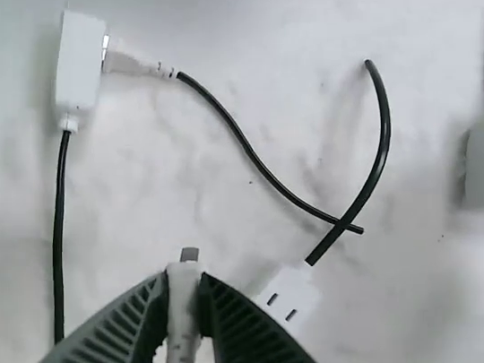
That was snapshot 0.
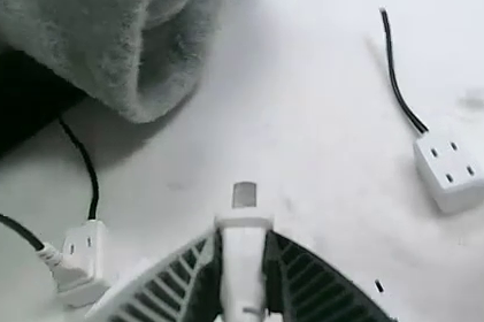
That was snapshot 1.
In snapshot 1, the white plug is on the right.
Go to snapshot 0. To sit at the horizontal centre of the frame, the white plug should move right.
